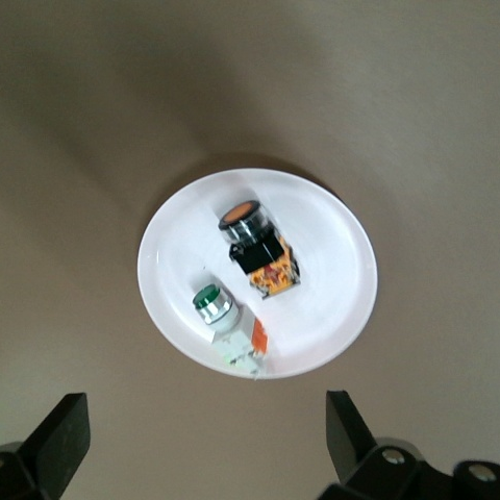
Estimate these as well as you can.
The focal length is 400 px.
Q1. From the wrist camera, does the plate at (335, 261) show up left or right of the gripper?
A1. Right.

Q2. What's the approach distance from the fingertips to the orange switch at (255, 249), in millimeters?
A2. 126 millimeters.

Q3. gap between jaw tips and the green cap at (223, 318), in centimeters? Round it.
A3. 15 centimeters.

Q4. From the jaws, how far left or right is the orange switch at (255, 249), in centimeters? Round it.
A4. Right: 3 centimeters.

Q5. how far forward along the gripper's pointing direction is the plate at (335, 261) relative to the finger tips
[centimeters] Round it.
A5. 15 centimeters.

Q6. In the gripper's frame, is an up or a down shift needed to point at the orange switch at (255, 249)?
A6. Up.

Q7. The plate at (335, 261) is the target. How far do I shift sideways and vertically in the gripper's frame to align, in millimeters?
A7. Right: 90 millimeters / up: 35 millimeters.

